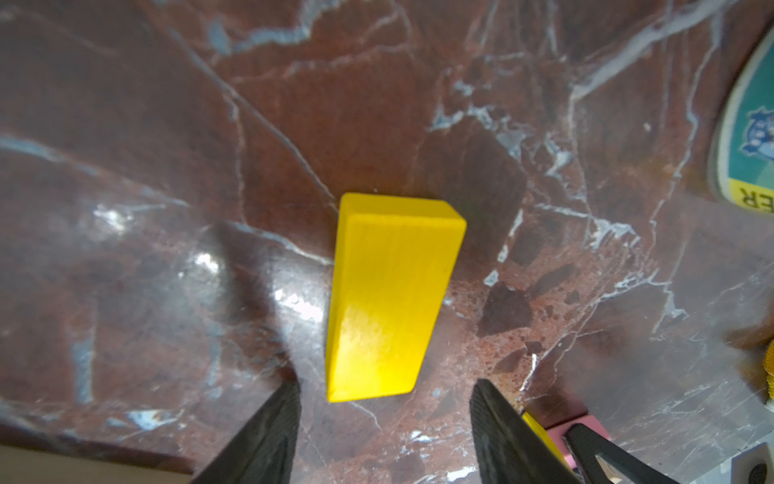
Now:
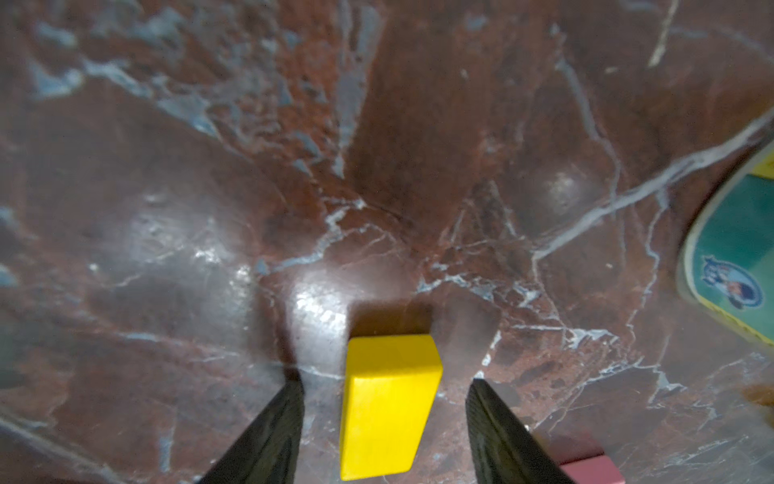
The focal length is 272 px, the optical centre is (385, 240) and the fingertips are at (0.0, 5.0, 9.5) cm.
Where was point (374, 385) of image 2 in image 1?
[378, 229]
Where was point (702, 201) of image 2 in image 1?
[752, 43]
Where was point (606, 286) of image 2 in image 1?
[639, 159]
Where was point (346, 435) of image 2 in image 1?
[337, 321]
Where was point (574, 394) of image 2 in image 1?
[586, 315]
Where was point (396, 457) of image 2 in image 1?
[398, 370]
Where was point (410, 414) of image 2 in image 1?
[421, 291]
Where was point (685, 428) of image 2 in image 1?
[678, 367]
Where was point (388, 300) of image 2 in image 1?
[394, 137]
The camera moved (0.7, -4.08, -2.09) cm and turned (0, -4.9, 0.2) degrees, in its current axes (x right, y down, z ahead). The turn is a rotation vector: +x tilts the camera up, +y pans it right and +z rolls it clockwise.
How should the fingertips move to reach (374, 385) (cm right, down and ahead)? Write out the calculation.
In image 1: (378, 229)
Lens distortion: small
With the camera's turn undone = (378, 229) rotated by (0, 4.9, -0.2) degrees = (401, 229)
Shift in y = 229 − 385 = -156 px
Pixels from centre = 229 − 240 = -11 px
Depth = (focal length × move down − pixels from centre × move ahead) / shift = (272 × (-4.08) − (-11) × (-2.09)) / (-156) = (-1109.76 − 22.99) / (-156) = -1132.75 / (-156) = 7.3 cm
Right of the camera ≈ -0.3 cm
Down from the camera ≈ 3.6 cm
From the fingertips = (right, down, depth) − fingertips = (-0.3, 3.6, 7.3) − (0.0, 5.0, 9.5) = (-0.3, -1.4, -2.2) cm
Between the fingers? no
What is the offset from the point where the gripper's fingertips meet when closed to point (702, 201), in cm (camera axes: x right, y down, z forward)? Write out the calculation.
In image 1: (752, 43)
Lens distortion: small
With the camera's turn undone = (752, 43) rotated by (0, 4.9, -0.2) degrees = (826, 15)
Shift in y = 15 − 201 = -186 px
Pixels from centre = 15 − 240 = -225 px
Depth = (focal length × move down − pixels from centre × move ahead) / shift = (272 × (-4.08) − (-225) × (-2.09)) / (-186) = (-1109.76 − 470.25) / (-186) = -1580.01 / (-186) = 8.5 cm
Right of the camera = (x − centre x) × depth / focal length = (702 − 385) × 8.5 / 272 = 9.9 cm
Down from the camera = (y − centre y) × depth / focal length = (201 − 240) × 8.5 / 272 = -1.2 cm
From the fingertips = (right, down, depth) − fingertips = (9.9, -1.2, 8.5) − (0.0, 5.0, 9.5) = (9.9, -6.2, -1.0) cm
Between the fingers? no
